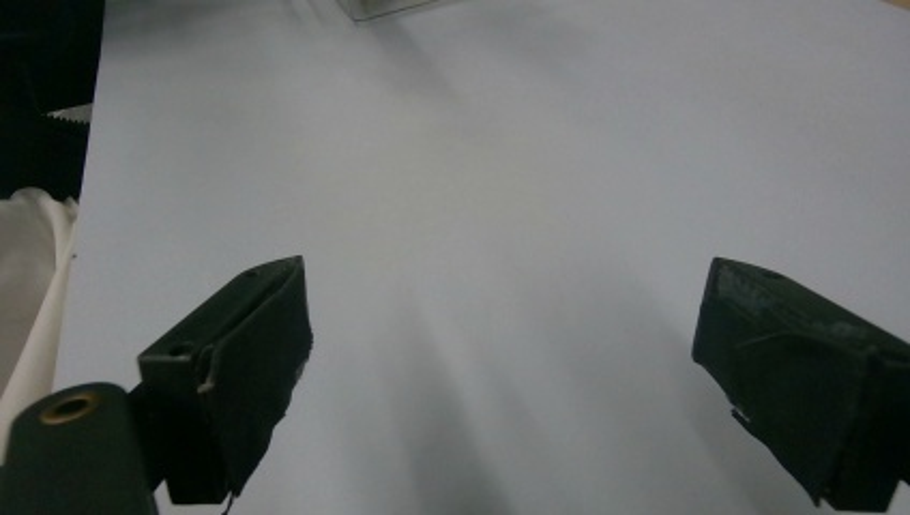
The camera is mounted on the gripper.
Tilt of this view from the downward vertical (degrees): 39
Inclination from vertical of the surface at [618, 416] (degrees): 90
